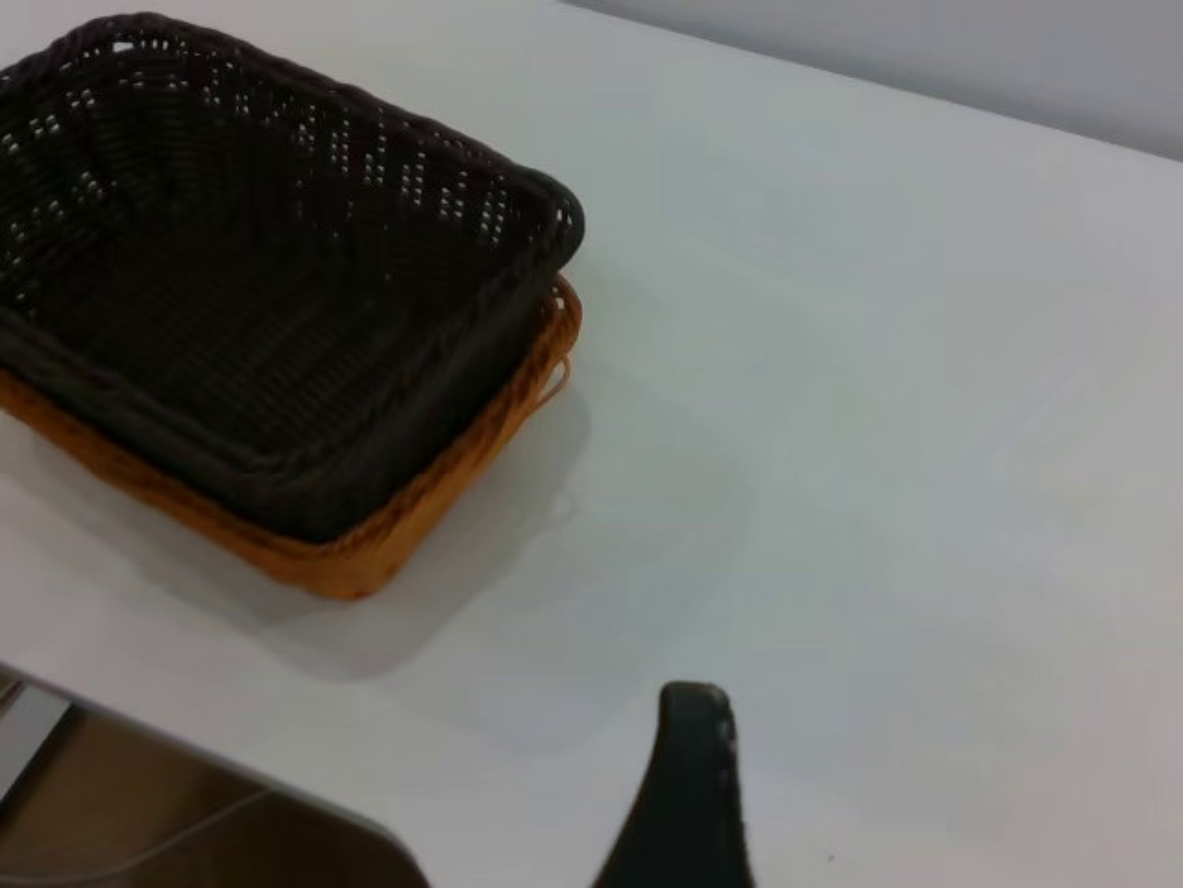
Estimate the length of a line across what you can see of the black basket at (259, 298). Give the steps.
Real size ≈ 22.1 cm
Edges: (149, 504), (353, 87)
Size in the image = √((353 - 149)² + (504 - 87)²) = 464 px
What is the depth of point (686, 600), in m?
0.533
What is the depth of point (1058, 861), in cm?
46.8
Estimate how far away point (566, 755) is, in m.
0.490
